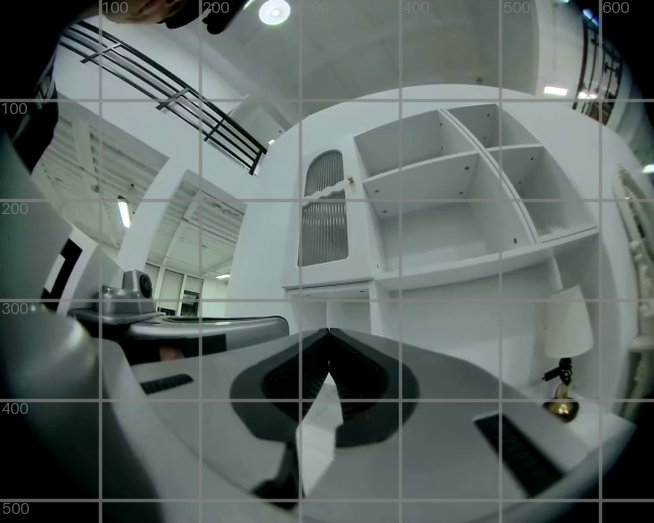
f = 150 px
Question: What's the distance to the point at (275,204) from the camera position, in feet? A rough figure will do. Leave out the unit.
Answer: 4

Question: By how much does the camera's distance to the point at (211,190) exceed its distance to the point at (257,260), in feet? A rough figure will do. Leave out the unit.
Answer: 1

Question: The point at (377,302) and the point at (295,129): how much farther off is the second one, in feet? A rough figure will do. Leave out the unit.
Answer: 5

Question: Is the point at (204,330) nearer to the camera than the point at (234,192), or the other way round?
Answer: point at (204,330)

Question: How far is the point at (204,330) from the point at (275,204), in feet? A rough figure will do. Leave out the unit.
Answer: 4

